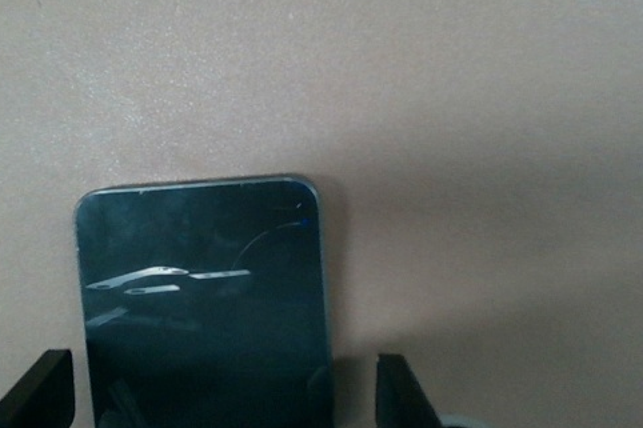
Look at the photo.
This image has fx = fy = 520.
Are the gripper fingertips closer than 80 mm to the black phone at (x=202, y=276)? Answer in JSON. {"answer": true}
